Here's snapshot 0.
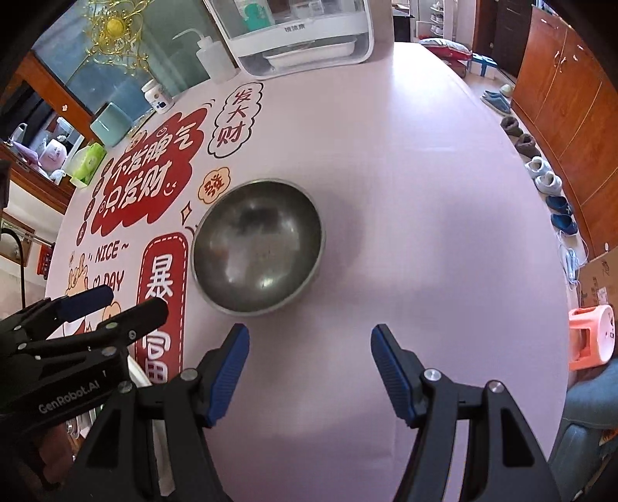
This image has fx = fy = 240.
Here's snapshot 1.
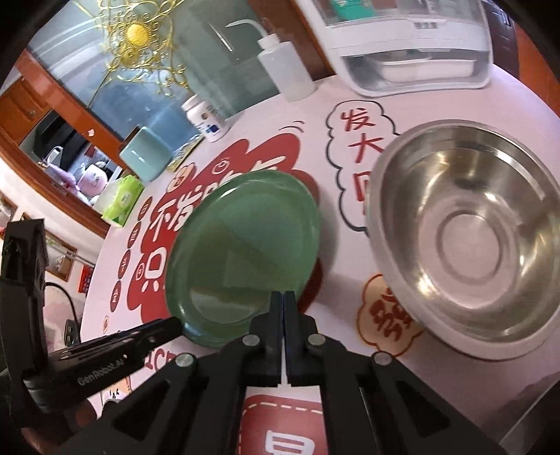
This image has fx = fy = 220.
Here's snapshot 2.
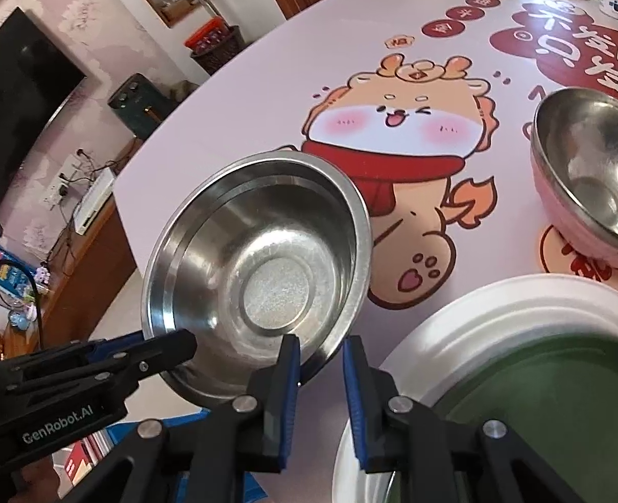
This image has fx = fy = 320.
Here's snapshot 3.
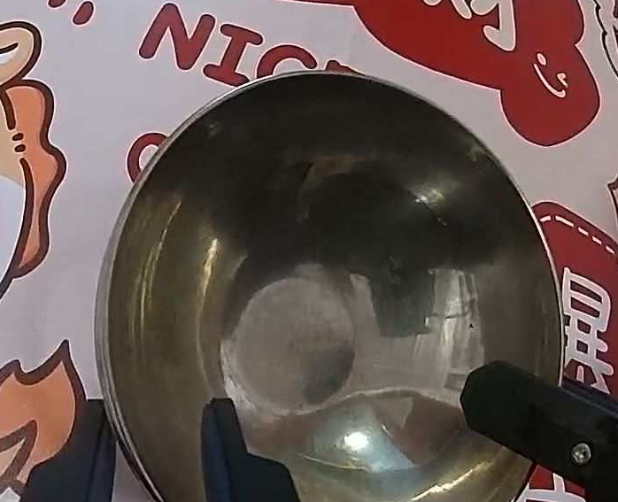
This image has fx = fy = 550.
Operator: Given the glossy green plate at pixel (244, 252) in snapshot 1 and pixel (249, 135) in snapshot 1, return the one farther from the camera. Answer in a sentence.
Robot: For the glossy green plate at pixel (244, 252) in snapshot 1 versus pixel (249, 135) in snapshot 1, the deeper object is pixel (249, 135) in snapshot 1.
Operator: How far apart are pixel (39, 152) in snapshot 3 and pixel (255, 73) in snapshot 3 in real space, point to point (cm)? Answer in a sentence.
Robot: The segment joining pixel (39, 152) in snapshot 3 and pixel (255, 73) in snapshot 3 has a length of 9.0 cm.
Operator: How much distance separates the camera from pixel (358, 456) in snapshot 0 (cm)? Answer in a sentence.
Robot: The estimated depth of pixel (358, 456) in snapshot 0 from the camera is 15.3 cm.
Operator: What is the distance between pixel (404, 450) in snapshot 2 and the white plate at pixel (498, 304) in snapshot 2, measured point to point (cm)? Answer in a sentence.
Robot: The straight-line distance between pixel (404, 450) in snapshot 2 and the white plate at pixel (498, 304) in snapshot 2 is 11.8 cm.
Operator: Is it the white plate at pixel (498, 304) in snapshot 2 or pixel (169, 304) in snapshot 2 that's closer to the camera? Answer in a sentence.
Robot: Of pixel (169, 304) in snapshot 2 and the white plate at pixel (498, 304) in snapshot 2, the one nearer the lens is the white plate at pixel (498, 304) in snapshot 2.
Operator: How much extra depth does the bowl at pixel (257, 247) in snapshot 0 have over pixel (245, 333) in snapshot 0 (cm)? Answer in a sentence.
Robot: From the viewpoint, the bowl at pixel (257, 247) in snapshot 0 is farther than pixel (245, 333) in snapshot 0 by approximately 8.2 cm.
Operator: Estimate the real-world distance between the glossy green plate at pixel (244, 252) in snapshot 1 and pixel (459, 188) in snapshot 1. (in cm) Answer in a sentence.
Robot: The vector from the glossy green plate at pixel (244, 252) in snapshot 1 to pixel (459, 188) in snapshot 1 has a length of 18.2 cm.
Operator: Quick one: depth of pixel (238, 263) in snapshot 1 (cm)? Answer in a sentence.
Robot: The distance between the lens and pixel (238, 263) in snapshot 1 is 17.2 cm.
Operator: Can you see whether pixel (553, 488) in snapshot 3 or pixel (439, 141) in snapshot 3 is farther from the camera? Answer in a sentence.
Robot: Of pixel (553, 488) in snapshot 3 and pixel (439, 141) in snapshot 3, the camera is farther from pixel (553, 488) in snapshot 3.
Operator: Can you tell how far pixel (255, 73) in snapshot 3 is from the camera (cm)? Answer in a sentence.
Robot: The z-distance from the camera to pixel (255, 73) in snapshot 3 is 20.9 cm.
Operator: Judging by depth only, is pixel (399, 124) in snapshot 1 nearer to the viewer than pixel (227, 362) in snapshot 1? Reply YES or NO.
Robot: NO.
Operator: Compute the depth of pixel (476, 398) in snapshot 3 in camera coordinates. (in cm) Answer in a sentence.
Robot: From where the picture was taken, pixel (476, 398) in snapshot 3 is about 14.0 cm away.
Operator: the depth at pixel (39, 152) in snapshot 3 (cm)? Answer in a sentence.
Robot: In camera coordinates, pixel (39, 152) in snapshot 3 has a depth of 16.9 cm.
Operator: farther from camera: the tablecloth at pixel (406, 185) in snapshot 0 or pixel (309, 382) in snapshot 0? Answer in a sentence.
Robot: In terms of distance to the camera, between the tablecloth at pixel (406, 185) in snapshot 0 and pixel (309, 382) in snapshot 0 the larger belongs to the tablecloth at pixel (406, 185) in snapshot 0.
